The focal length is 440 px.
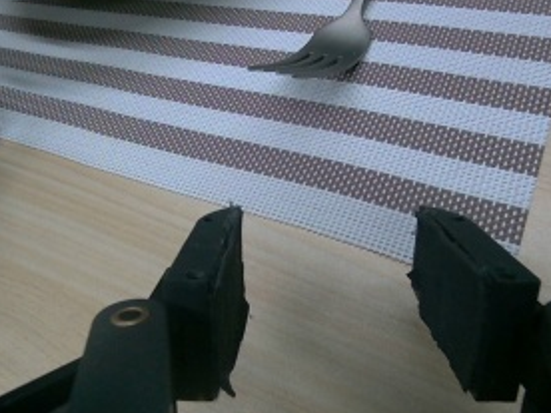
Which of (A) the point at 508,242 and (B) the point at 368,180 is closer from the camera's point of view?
(A) the point at 508,242

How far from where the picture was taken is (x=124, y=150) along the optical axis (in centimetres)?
17.0

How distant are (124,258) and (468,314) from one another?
11.0 centimetres

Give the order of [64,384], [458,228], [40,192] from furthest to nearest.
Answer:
[40,192]
[458,228]
[64,384]

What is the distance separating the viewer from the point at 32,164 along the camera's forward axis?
0.18 meters

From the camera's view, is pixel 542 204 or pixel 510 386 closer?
pixel 510 386

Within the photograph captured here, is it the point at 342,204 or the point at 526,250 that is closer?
the point at 526,250

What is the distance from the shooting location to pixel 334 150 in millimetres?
144

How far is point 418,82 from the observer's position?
14.9 cm

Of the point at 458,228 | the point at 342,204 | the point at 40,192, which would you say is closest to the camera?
the point at 458,228

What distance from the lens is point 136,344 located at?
60 mm

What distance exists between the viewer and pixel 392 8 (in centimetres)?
17.1

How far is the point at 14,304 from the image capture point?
148 millimetres

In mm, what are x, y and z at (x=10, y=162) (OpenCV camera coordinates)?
(-110, -18, 184)

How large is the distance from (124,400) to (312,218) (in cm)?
9.1

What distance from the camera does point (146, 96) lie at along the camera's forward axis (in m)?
0.18

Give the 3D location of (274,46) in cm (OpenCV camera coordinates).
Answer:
(0.0, -6.5, 17.7)

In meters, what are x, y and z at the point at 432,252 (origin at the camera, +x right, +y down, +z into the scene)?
(0.032, 0.009, 0.086)

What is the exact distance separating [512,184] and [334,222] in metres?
0.05

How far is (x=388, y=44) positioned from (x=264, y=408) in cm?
13.2

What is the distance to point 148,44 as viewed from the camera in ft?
0.65

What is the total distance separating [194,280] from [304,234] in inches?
2.65

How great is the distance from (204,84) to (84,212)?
0.222ft
